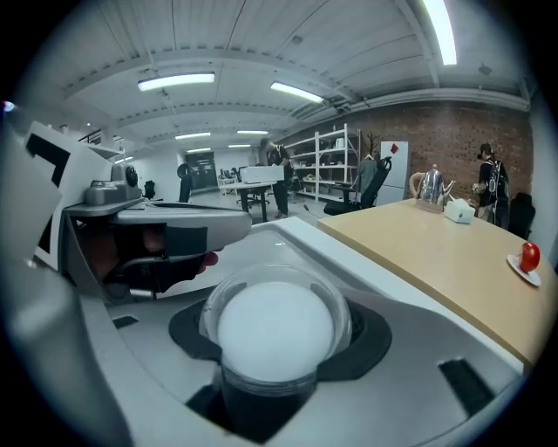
1. Is the spot at x=388, y=140 at less than 0.93 m from the camera? True or false?
False.
2. Is the spot at x=356, y=169 at less than 5 m from the camera? True or false?
True.
3. Is the spot at x=212, y=192 at less than 3.2 m from the camera? True or false?
False.
4. Is the spot at x=255, y=155 at less than 10 m from the camera? True or false?
True.
5. Is the spot at x=309, y=115 at less than 7 m from the camera? True or false?
True.
6. Is the spot at x=342, y=145 at less than 2 m from the camera? True or false?
False.
7. How far back from the lens is the spot at x=370, y=127?
The spot at x=370, y=127 sits 2.39 m from the camera.
